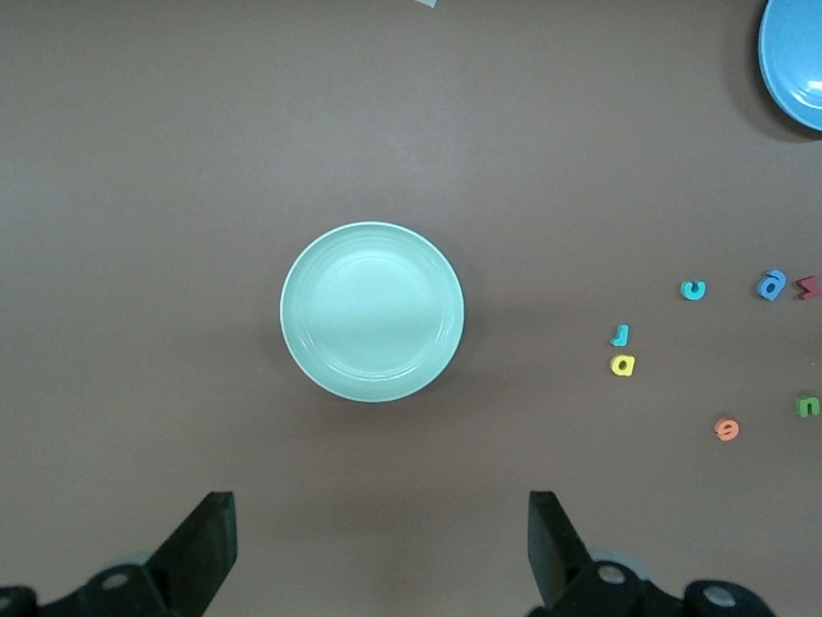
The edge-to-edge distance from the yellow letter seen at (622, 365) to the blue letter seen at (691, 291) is 0.088 m.
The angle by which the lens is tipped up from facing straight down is 9°.
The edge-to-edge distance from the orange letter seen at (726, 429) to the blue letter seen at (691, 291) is 0.155 m.
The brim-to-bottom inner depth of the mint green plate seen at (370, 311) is 0.019 m.
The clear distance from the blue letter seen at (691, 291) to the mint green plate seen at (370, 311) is 0.255 m.
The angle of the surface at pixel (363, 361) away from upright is 85°.
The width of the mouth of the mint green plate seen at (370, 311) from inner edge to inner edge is 0.185 m.
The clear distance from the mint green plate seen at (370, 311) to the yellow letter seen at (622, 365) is 0.184 m.
